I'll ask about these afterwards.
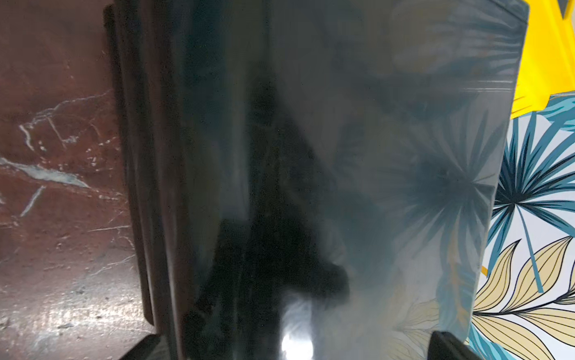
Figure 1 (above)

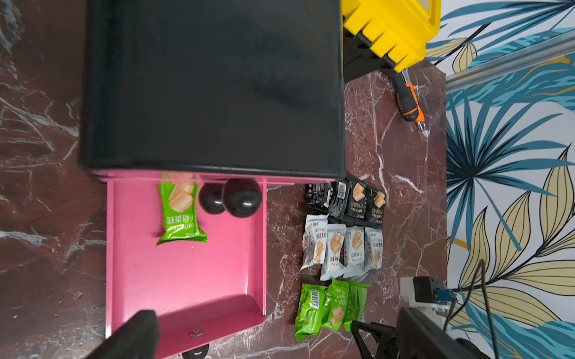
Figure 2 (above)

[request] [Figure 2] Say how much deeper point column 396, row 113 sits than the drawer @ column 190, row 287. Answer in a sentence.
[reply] It's 30.6 cm deeper.
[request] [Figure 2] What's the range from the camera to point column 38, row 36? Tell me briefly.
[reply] Around 23.6 cm.
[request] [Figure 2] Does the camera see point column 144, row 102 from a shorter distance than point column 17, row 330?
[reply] Yes
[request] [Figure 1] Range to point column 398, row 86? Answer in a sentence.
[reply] That's 11.4 cm.
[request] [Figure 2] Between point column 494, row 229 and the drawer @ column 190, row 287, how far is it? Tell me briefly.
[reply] roughly 75.9 cm
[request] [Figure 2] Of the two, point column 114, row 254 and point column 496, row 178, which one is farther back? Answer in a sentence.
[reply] I'd go with point column 496, row 178.
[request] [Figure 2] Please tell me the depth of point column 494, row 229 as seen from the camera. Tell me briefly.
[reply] Around 68.4 cm.
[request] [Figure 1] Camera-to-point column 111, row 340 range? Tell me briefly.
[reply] Looks like 22.6 cm.
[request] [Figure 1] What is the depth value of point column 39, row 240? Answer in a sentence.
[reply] It's about 19.1 cm away.
